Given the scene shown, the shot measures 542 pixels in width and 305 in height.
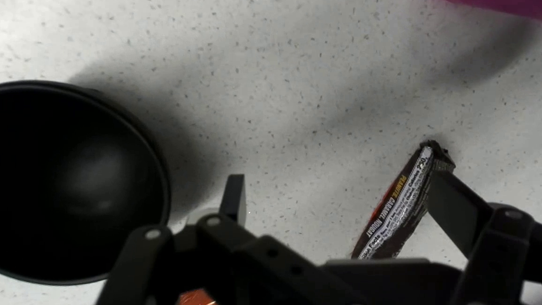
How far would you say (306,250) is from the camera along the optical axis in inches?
11.79

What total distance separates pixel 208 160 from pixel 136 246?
0.510 ft

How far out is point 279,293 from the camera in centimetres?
8.2

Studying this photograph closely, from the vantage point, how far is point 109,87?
22.5 cm

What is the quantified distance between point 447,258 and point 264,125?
0.736 feet

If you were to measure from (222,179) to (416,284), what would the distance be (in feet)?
0.628

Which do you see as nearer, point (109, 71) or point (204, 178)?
point (109, 71)

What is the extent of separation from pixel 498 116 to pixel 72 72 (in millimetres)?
315

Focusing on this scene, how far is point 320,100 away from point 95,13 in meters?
0.155

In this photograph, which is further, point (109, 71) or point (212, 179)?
point (212, 179)

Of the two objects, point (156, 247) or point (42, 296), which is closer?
point (156, 247)

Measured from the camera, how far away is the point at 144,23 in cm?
21.3

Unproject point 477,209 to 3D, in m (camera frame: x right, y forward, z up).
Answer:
(0.073, 0.122, -0.020)

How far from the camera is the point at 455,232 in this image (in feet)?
0.450

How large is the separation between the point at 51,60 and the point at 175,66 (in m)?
0.075

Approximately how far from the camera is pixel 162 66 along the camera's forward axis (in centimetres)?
22.4

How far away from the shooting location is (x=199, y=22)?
0.217 metres

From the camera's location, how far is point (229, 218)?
0.376 ft

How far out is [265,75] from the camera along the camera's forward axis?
0.236 m

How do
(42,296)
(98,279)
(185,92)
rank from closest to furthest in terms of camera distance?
1. (98,279)
2. (185,92)
3. (42,296)

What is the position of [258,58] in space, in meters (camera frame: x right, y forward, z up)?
(-0.008, 0.231, 0.063)

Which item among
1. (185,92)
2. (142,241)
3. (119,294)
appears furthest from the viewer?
(185,92)

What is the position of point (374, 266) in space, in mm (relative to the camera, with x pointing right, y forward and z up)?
(28, 92, -30)
